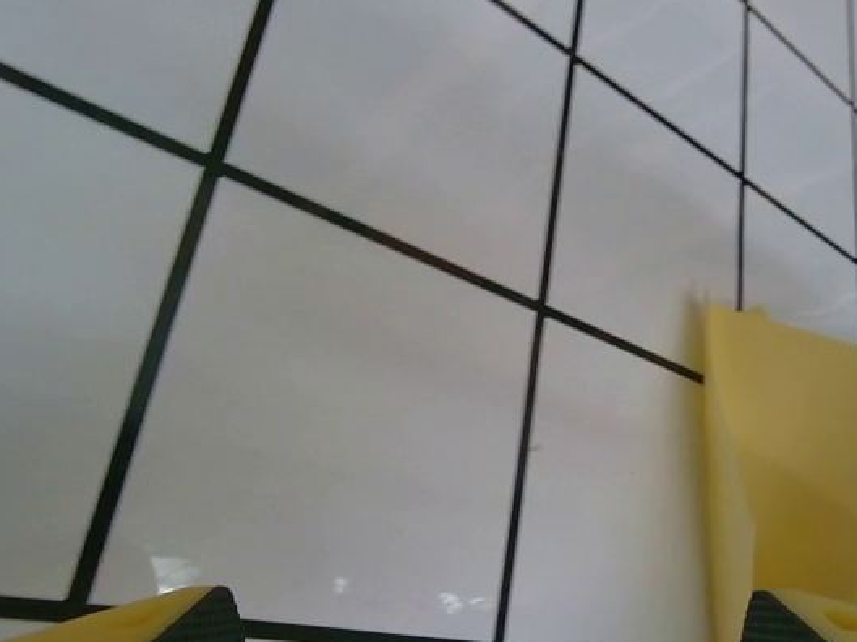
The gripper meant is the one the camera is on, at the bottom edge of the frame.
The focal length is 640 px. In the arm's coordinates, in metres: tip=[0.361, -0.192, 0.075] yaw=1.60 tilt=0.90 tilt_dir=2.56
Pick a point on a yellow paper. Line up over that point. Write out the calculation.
Yellow paper: pixel (815, 417)
Spot straight below the gripper: (321, 588)
Gap right in the picture ≈ 0.210 m
Gap up in the picture ≈ 0.061 m
Picture right, in the arm's axes = (cos(yaw), sin(yaw)) = (cos(1.60), sin(1.60)) = (-0.029, 1.000)
Picture up, in the arm's axes = (-sin(yaw), cos(yaw)) = (-1.000, -0.029)
Move = gap right * picture right + gap up * picture up = 0.210 * (-0.029, 1.000) + 0.061 * (-1.000, -0.029) = (-0.067, 0.208) m
New position = tip + move = (0.361, -0.192) + (-0.067, 0.208) = (0.294, 0.016) m
Length of the move = sqrt((-0.067)^2 + 0.208^2) = 0.219 m
Lined up to begin with (within 0.02 m)? 0.219 >= 0.02, so no
